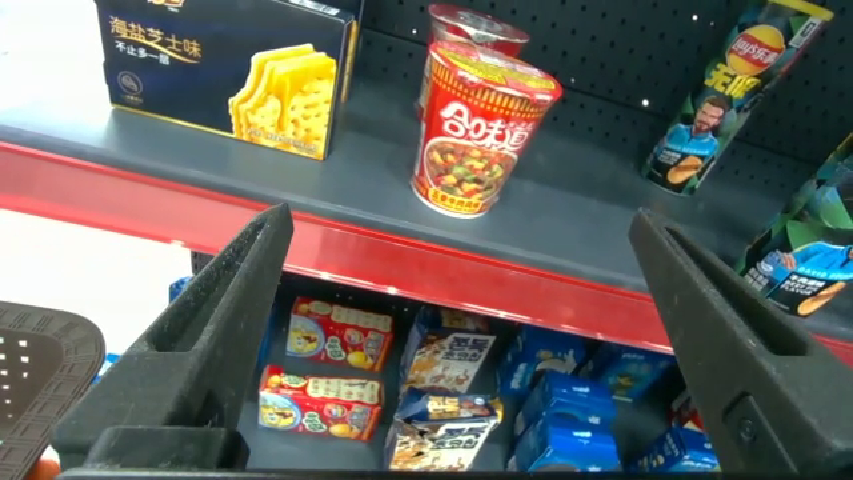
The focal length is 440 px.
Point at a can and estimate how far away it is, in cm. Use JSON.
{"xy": [780, 24], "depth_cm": 40.1}
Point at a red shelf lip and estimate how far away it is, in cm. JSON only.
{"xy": [57, 187], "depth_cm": 26.5}
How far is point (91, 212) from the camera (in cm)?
27.1
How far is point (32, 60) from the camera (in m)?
0.33
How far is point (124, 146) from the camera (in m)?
0.28
